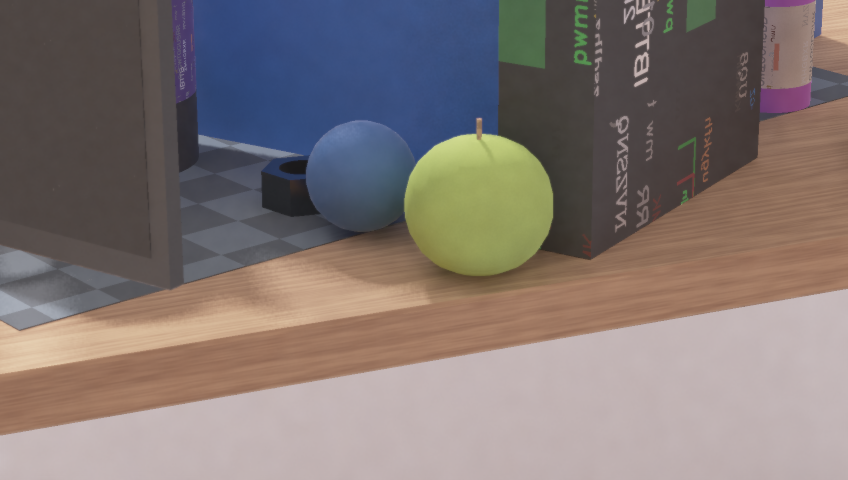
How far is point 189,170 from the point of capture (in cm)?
126.3

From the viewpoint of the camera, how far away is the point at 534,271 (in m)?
1.114

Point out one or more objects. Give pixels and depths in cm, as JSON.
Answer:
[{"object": "ball", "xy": [360, 175], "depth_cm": 113.3}]

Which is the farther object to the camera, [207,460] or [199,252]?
[207,460]

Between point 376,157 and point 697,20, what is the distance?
0.185 meters

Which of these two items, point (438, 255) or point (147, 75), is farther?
point (438, 255)

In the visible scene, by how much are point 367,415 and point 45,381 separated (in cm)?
103.7

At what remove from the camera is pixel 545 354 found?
208.7cm

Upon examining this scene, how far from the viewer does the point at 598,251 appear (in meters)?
1.130

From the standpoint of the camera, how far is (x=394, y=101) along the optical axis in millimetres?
1243

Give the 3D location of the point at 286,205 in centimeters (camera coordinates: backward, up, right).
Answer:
(-118.9, 1.8, -7.2)

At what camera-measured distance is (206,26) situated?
4.262ft

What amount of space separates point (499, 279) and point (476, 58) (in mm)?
155

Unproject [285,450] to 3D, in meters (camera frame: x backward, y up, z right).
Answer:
(-2.009, -0.186, -0.122)

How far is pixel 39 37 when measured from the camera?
881mm

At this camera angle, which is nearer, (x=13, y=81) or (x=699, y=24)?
(x=13, y=81)

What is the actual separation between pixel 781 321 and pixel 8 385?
1296 mm

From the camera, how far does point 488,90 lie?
120.8 centimetres
